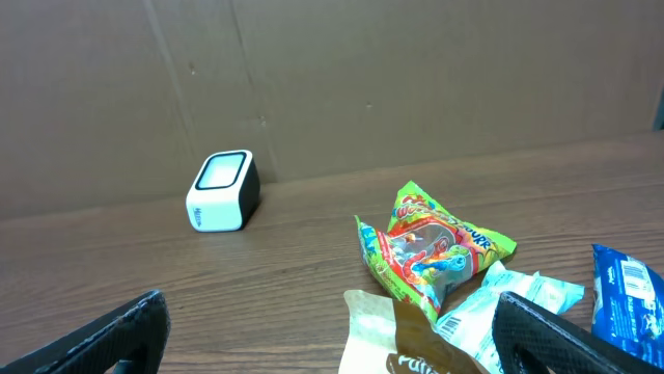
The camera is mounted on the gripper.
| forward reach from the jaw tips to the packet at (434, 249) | 19.5 centimeters. |
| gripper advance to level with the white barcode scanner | 38.3 centimeters. |
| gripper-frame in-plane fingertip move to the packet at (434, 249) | Right 9.9 centimeters, down 11.7 centimeters. |
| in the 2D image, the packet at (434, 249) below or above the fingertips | Above. |
